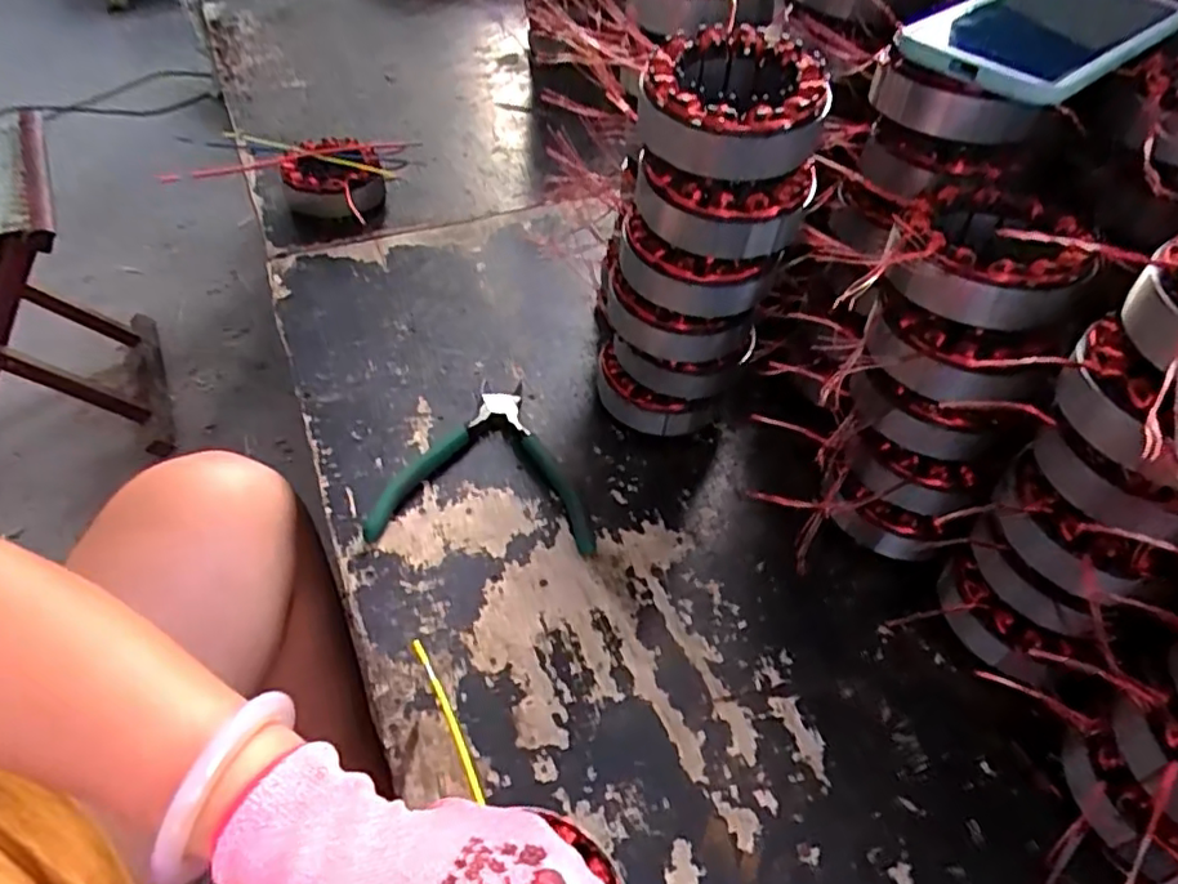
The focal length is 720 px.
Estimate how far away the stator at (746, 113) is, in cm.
35.1
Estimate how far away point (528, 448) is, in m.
0.46
